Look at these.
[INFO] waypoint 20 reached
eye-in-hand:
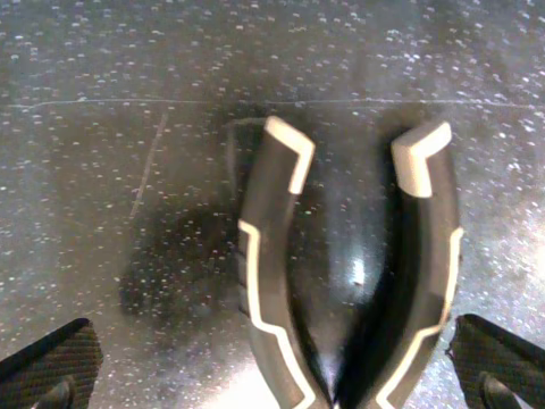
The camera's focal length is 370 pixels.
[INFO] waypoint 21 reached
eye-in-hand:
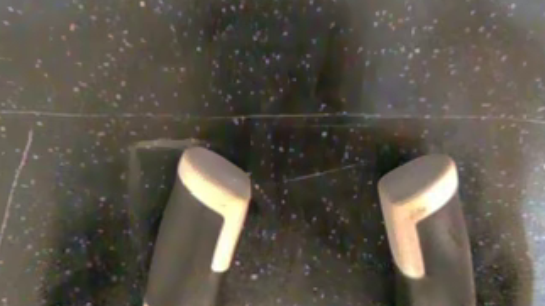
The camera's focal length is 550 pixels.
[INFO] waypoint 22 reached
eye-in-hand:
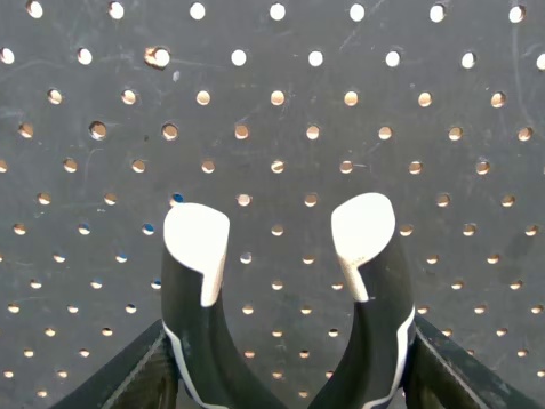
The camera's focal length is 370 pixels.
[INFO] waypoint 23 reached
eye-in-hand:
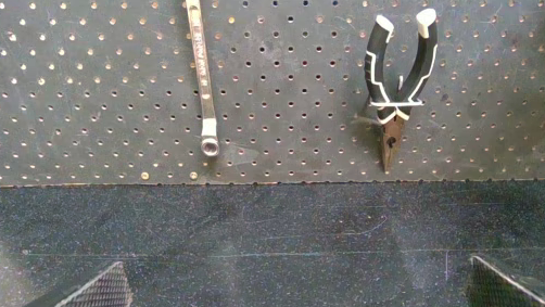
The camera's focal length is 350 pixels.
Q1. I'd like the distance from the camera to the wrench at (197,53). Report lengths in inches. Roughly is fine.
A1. Roughly 12 inches.

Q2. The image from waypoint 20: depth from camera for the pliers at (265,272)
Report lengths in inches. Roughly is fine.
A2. I'd say 4 inches.

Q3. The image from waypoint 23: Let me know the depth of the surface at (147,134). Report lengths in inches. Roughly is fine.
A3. Maybe 14 inches.

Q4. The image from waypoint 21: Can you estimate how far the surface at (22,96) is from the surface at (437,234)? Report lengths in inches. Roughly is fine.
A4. It's about 3 inches.

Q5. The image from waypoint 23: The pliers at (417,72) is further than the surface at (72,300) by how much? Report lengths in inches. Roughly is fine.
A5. Depth difference is 8 inches.

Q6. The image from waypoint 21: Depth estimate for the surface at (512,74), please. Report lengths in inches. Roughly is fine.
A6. Somewhere near 4 inches.

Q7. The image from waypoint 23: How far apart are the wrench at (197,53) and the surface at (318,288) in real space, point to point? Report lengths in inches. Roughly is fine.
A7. About 9 inches.

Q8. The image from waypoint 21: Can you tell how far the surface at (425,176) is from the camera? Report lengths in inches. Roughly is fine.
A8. Estimated at 3 inches.

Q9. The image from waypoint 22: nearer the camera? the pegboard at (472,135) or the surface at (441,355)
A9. the surface at (441,355)

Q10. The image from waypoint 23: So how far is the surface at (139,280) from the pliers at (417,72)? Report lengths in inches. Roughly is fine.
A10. About 11 inches apart.

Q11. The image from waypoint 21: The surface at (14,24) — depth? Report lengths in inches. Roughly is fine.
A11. 4 inches from the camera.

